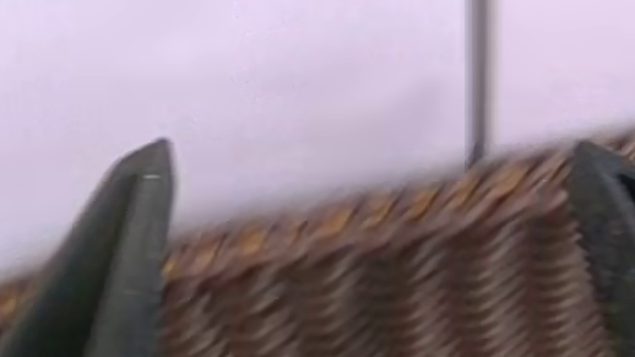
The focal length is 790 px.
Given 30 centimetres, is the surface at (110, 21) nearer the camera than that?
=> Yes.
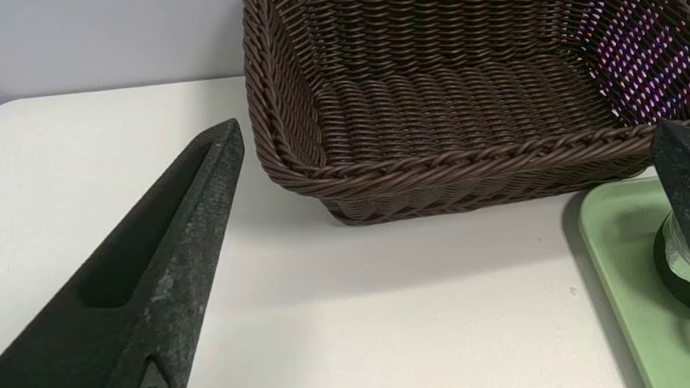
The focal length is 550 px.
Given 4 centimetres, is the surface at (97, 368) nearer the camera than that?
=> No.
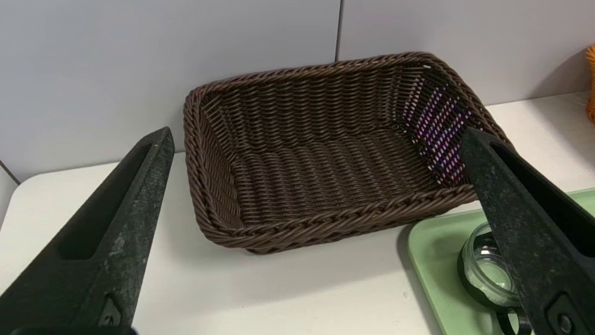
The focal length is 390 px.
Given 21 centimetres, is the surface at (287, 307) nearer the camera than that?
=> No.
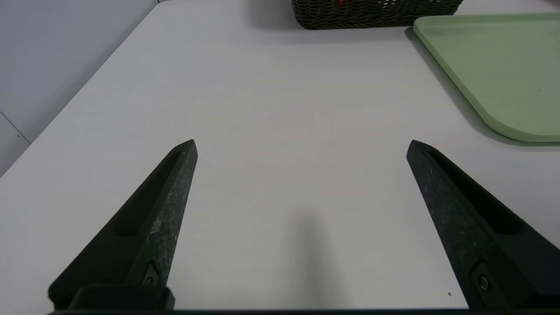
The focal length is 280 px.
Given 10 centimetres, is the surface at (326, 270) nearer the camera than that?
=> No.
